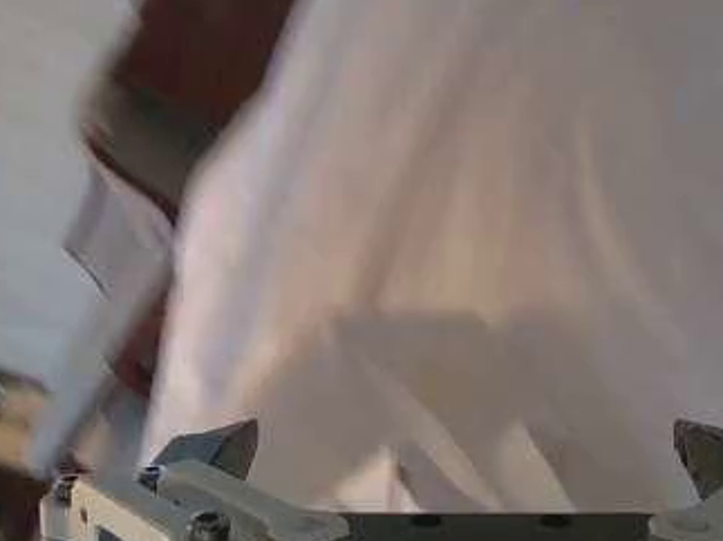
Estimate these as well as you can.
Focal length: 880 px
Need depth of the spot at (41, 329) from the camera. Use metres. Leave out the unit.
4.64

What's the range from the camera to the spot at (86, 356)? Use metres. Leave out the unit.
4.06

How much more distant than the spot at (540, 394) is the spot at (34, 316)? Use metres. Leave out the unit.
4.20

What's the depth to the spot at (12, 133)? Use metres. Leave out the unit.
3.96

Which of these two is further from the camera: the spot at (424, 171), the spot at (146, 193)?
spot at (146, 193)

need distance the spot at (540, 394) to the spot at (12, 133)
Use metres. Leave out the unit.
3.98

Can you estimate how far the spot at (41, 329) is from the spot at (34, 316)? Use metres. Leave out the unit.
0.09

